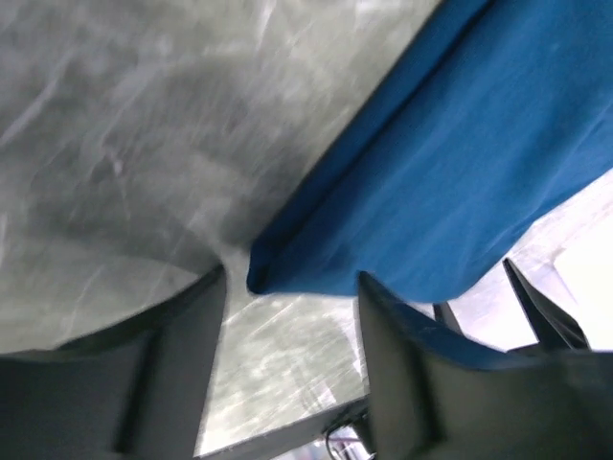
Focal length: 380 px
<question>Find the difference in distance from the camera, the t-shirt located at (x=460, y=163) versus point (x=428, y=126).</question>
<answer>Around 3.4 cm.</answer>
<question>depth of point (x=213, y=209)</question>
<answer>Around 12.2 cm.</answer>
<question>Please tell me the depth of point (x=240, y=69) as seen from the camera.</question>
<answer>Around 9.2 cm.</answer>
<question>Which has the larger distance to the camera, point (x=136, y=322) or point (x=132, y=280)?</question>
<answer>Point (x=132, y=280).</answer>
